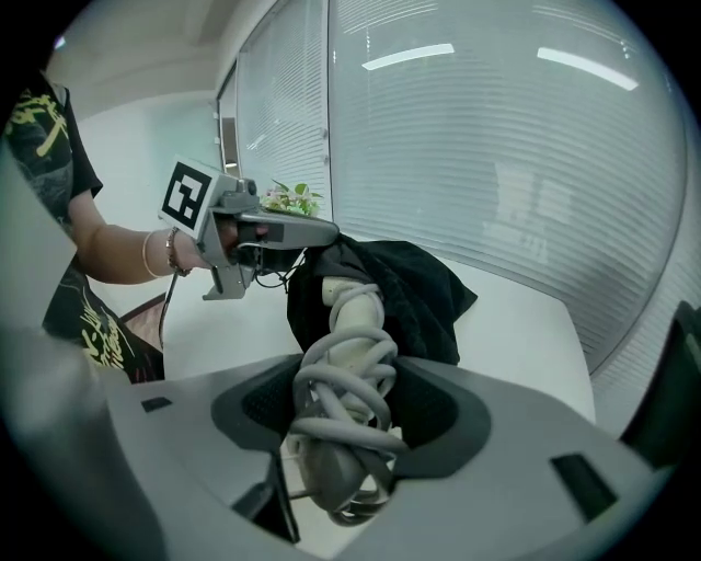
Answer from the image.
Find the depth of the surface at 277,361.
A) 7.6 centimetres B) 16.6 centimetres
A
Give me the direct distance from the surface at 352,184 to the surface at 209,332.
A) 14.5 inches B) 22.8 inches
B
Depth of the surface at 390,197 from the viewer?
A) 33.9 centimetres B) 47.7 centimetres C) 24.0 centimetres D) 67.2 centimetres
B
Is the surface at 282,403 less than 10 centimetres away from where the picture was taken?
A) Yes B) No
A
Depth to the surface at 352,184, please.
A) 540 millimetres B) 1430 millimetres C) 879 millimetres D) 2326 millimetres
A
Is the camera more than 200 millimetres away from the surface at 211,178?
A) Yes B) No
B
